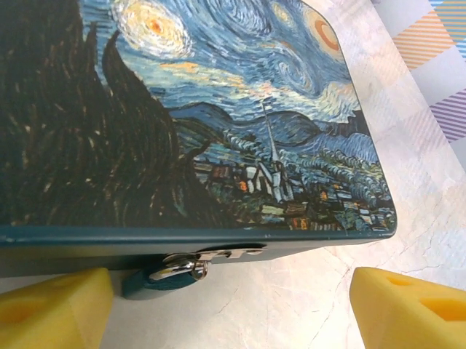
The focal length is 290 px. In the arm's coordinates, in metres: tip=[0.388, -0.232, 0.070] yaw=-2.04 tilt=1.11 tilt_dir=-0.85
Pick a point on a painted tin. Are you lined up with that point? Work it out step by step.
Painted tin: at (218, 109)
Spot straight below the gripper: (165, 299)
Offset right in the picture ≈ -0.024 m (as if seen from straight overhead; perspective puts the point's pixel right of the landing spot)
Offset up in the picture ≈ 0.043 m
Picture right, in the arm's axes = (cos(yaw), sin(yaw)) = (cos(-2.04), sin(-2.04)) = (-0.452, -0.892)
Picture up, in the arm's axes = (-sin(yaw), cos(yaw)) = (0.892, -0.452)
Move = offset right × picture right + offset up × picture up = -0.024 × (-0.452, -0.892) + 0.043 × (0.892, -0.452) = (0.049, 0.002) m
New position = tip + move = (0.388, -0.232) + (0.049, 0.002) = (0.437, -0.230) m
Distance to move = √(0.049² + 0.002²) = 0.049 m
Lined up (within 0.02 m)? 0.049 ≥ 0.02, so no
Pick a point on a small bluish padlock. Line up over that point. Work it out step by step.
Small bluish padlock: at (149, 282)
Spot straight below the gripper: (165, 299)
Offset right in the picture ≈ -0.017 m
Offset up in the picture ≈ 0.003 m
Picture right, in the arm's axes = (cos(yaw), sin(yaw)) = (cos(-2.04), sin(-2.04)) = (-0.452, -0.892)
Picture up, in the arm's axes = (-sin(yaw), cos(yaw)) = (0.892, -0.452)
Move = offset right × picture right + offset up × picture up = -0.017 × (-0.452, -0.892) + 0.003 × (0.892, -0.452) = (0.010, 0.014) m
New position = tip + move = (0.388, -0.232) + (0.010, 0.014) = (0.398, -0.218) m
Distance to move = √(0.010² + 0.014²) = 0.017 m
Already lined up (within 0.02 m)? 0.017 < 0.02, so yes
